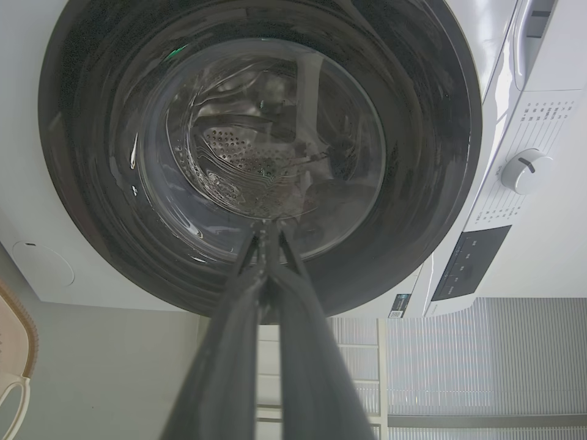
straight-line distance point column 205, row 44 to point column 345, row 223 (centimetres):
28.8
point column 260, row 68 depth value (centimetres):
35.1
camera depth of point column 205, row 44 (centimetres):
31.2
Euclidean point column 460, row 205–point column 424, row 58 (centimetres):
17.0
